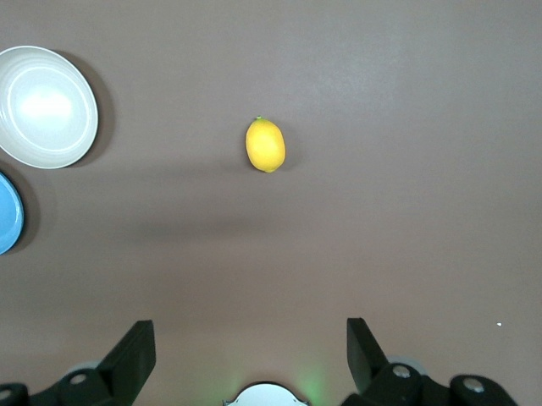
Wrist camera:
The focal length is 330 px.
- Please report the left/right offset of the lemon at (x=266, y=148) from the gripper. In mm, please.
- right 4 mm
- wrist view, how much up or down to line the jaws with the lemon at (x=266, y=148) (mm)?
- up 106 mm
